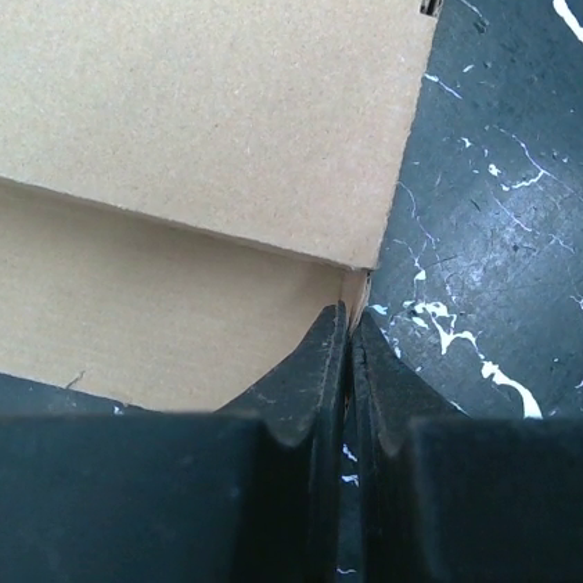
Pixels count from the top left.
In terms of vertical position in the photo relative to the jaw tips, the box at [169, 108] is further up.
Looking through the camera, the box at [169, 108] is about 4.8 inches away.
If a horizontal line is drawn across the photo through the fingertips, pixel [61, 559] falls below it.
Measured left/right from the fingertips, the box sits 1.6 inches left.
